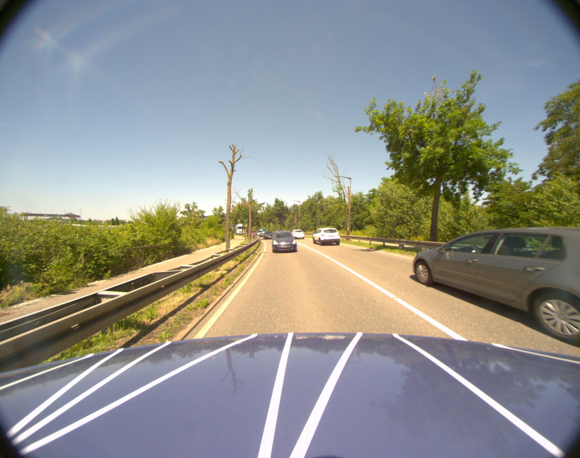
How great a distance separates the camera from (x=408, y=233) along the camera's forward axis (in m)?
19.8

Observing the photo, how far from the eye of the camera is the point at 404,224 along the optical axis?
2178 cm

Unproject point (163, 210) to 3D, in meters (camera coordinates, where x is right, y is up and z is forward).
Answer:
(-6.44, 1.02, 10.30)

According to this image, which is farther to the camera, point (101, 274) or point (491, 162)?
point (491, 162)

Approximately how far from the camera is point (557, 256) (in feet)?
9.02

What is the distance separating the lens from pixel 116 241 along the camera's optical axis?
20.8 feet

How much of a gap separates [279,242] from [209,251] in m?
5.08

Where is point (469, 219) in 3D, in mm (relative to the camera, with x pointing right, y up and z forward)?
(12355, 802, 14101)

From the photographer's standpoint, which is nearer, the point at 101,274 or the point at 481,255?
the point at 481,255

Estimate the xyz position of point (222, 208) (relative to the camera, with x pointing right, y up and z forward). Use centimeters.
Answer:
(-1417, 461, 4194)

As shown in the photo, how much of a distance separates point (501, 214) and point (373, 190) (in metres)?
20.8

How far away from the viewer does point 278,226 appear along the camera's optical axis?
3099 inches

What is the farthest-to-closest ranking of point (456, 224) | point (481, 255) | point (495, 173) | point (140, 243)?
1. point (456, 224)
2. point (495, 173)
3. point (140, 243)
4. point (481, 255)

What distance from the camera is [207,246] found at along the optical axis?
630 inches

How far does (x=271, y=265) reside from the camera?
9.45 meters

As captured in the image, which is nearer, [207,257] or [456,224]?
[207,257]

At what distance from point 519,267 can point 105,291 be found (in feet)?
27.8

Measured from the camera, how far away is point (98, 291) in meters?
4.98

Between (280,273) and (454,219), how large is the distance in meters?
14.8

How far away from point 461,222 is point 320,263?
11.5 metres

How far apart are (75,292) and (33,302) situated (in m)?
0.69

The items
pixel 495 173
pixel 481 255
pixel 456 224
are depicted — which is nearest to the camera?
pixel 481 255

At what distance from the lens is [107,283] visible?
18.2ft
